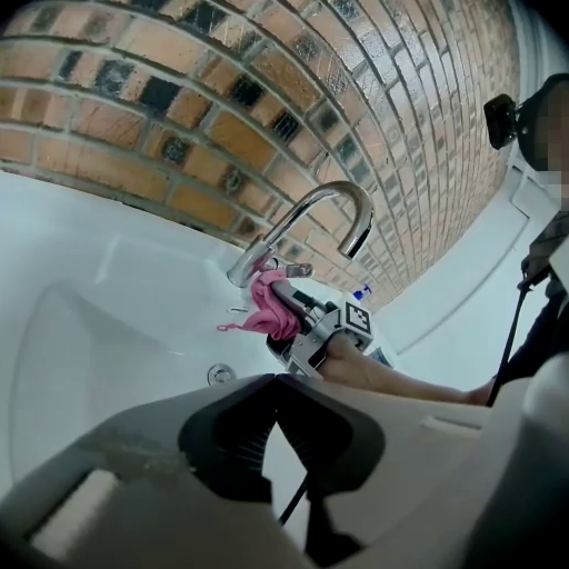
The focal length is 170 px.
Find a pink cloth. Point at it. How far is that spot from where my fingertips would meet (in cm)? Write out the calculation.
Where the fingertips would meet: at (280, 364), depth ≈ 11.0 cm
Pink cloth: at (273, 319), depth ≈ 25.9 cm
Forward = object depth − fingertip depth = 25.9 − 11.0 = 14.9 cm
Right of the fingertips ≈ 0.0 cm
Down from the fingertips ≈ -0.3 cm
Straight-line distance = √(forward² + right² + down²) = √(14.9² + 0.0² + (-0.3)²) = 14.9 cm
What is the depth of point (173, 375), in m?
0.205
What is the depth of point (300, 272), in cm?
31.6
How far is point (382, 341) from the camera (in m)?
0.898
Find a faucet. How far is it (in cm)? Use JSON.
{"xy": [255, 259], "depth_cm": 30.3}
